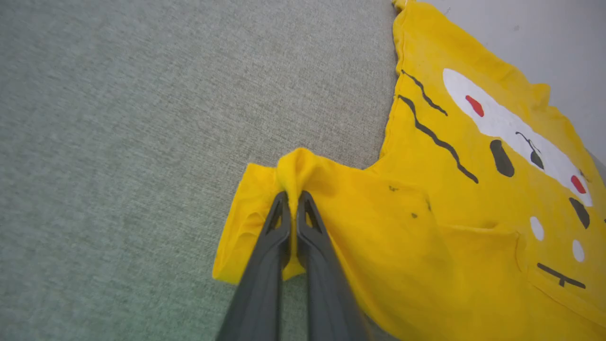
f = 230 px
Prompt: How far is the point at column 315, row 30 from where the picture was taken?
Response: 175 millimeters

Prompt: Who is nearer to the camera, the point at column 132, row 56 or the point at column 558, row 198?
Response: the point at column 132, row 56

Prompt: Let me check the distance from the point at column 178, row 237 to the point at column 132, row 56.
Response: 100 millimeters

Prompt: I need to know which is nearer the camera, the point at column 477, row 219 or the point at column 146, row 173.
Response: the point at column 146, row 173

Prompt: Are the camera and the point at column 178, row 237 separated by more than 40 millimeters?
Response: yes

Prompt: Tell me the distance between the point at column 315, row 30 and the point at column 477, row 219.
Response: 180 millimeters

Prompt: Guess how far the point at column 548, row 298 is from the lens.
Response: 149 millimeters

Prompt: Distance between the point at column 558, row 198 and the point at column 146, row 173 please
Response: 333 millimeters

